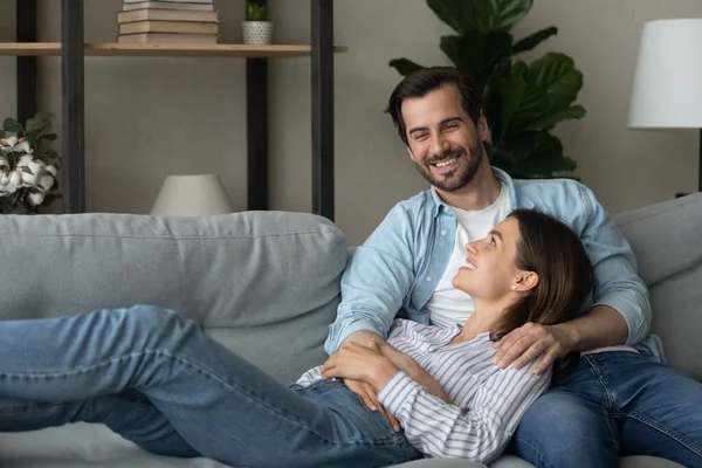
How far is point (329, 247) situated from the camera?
2248mm

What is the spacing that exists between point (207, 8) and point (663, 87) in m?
1.40

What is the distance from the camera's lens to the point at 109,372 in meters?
1.64

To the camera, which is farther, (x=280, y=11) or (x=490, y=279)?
(x=280, y=11)

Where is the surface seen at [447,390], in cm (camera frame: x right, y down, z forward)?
(17, 27, 194)

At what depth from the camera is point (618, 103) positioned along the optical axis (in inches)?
165

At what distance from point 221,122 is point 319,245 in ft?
5.39

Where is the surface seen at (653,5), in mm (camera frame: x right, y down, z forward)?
(1129, -854, 4168)

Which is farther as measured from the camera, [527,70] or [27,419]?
[527,70]

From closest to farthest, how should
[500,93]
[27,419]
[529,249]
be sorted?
[27,419]
[529,249]
[500,93]

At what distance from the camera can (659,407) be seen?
1.99m

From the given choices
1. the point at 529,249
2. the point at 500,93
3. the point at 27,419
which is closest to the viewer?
the point at 27,419

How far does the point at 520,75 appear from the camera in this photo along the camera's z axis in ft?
12.0

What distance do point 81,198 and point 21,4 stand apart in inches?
31.4

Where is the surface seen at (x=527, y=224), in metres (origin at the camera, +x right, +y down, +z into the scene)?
(0.33, -0.02, 2.09)

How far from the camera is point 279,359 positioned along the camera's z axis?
2.18 m

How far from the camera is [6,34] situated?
11.6 ft

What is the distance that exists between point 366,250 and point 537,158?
1628 millimetres

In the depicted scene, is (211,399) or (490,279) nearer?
(211,399)

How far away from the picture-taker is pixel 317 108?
130 inches

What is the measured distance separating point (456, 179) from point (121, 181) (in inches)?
66.8

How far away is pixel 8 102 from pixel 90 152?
30 centimetres

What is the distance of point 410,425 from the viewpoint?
1.83 metres
